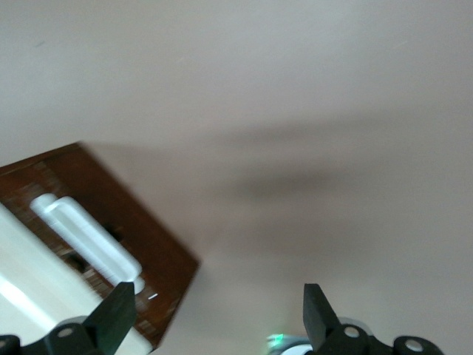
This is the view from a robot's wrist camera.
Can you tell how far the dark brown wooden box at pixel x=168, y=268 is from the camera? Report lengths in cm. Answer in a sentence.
The camera is 52.2 centimetres from the dark brown wooden box at pixel x=168, y=268.
